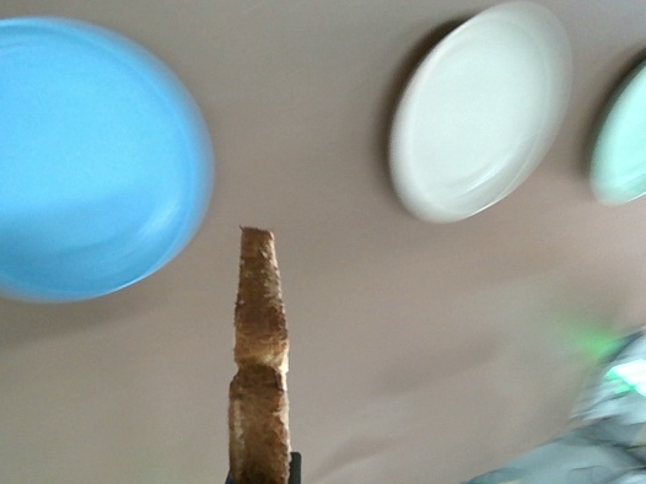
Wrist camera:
Question: How wide is the plate near (485, 98) from the gripper's point of view?
A: 0.155m
B: 0.230m
Answer: B

Question: How far is the plate near (485, 98) from where the picture was taken?
A: 0.238m
B: 0.468m
Answer: B

